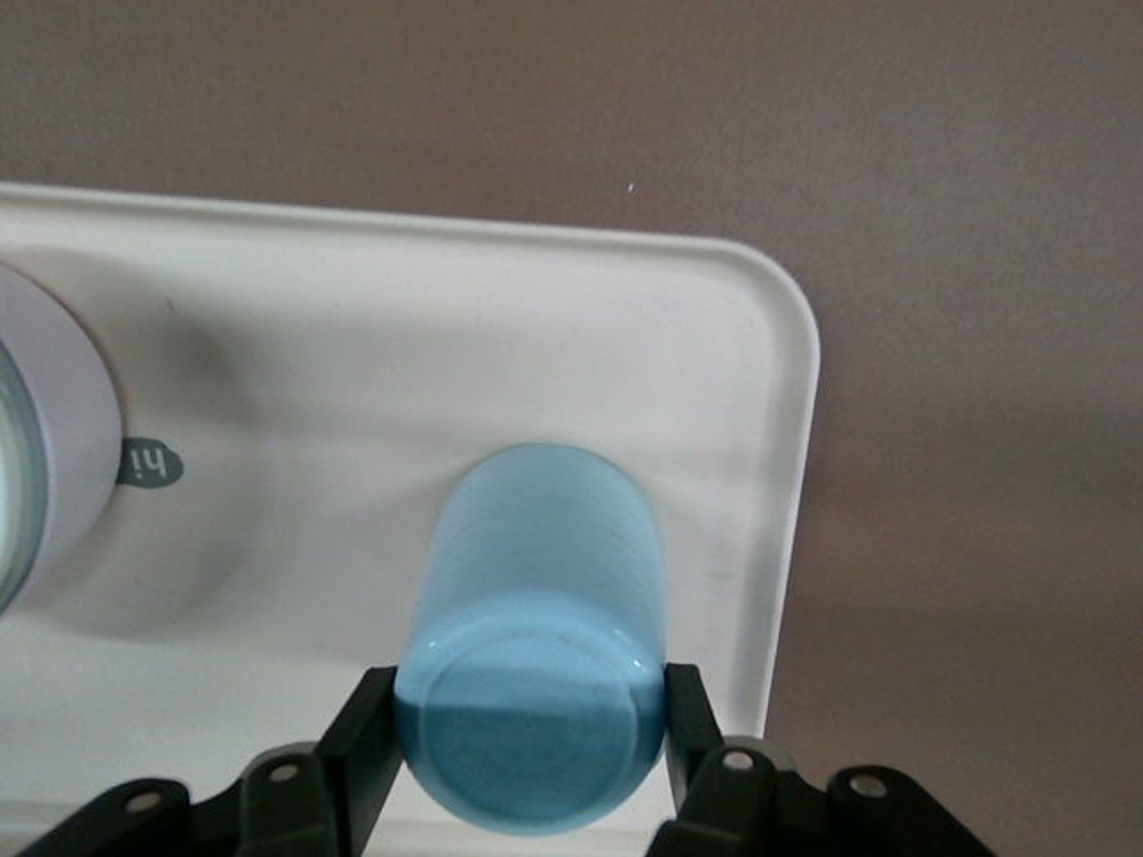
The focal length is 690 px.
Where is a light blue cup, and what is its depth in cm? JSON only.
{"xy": [529, 677], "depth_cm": 13.5}
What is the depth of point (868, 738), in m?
0.236
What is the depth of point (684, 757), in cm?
12.2
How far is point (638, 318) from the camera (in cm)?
20.2
